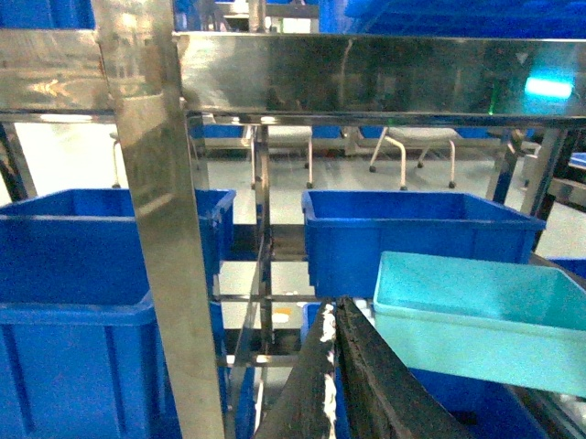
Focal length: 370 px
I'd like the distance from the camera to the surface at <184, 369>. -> About 0.265m
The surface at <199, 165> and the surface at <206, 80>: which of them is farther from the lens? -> The surface at <199, 165>
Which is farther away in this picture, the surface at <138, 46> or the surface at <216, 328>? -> The surface at <216, 328>
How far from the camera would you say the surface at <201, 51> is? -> About 0.178m
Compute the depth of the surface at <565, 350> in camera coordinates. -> About 0.475m
